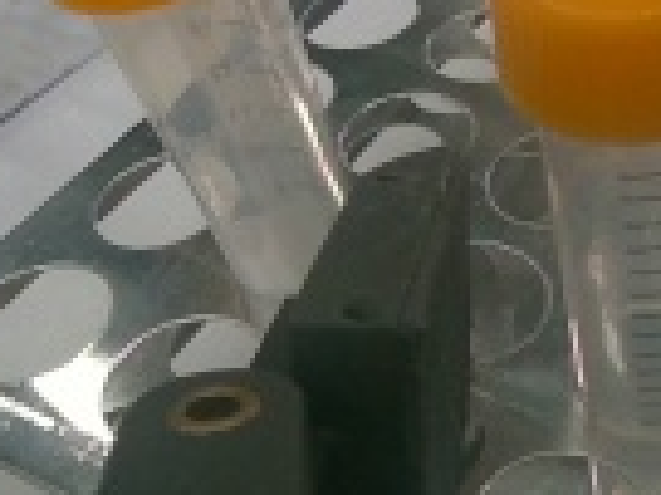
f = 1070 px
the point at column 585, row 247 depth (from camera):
0.090 meters.
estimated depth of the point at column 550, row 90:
0.075 meters.
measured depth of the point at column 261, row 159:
0.120 meters.
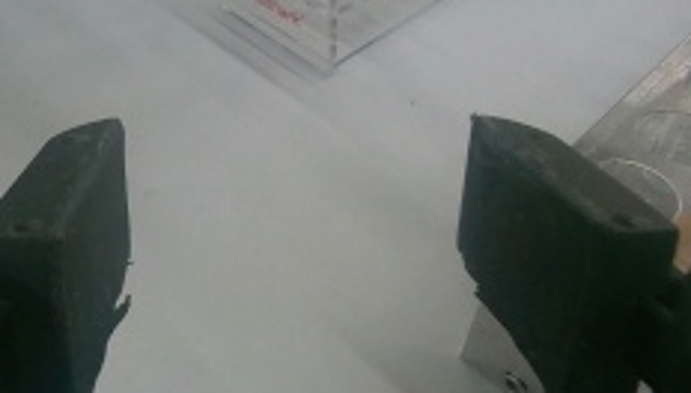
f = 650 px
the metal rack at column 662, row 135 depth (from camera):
0.158 meters.
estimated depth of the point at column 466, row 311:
0.210 meters.
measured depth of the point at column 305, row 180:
0.242 meters.
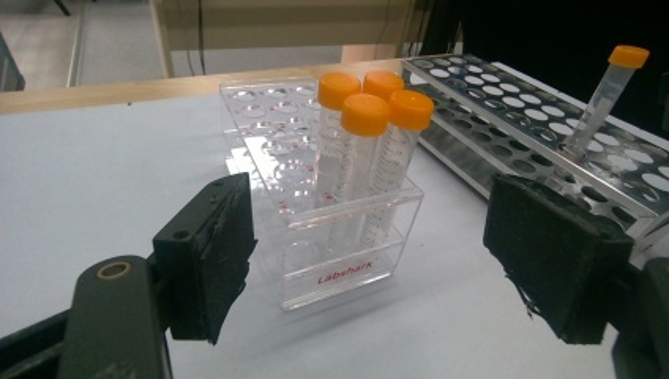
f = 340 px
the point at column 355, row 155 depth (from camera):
0.159 meters.
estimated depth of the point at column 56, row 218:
0.230 meters.
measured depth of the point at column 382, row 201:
0.176 meters.
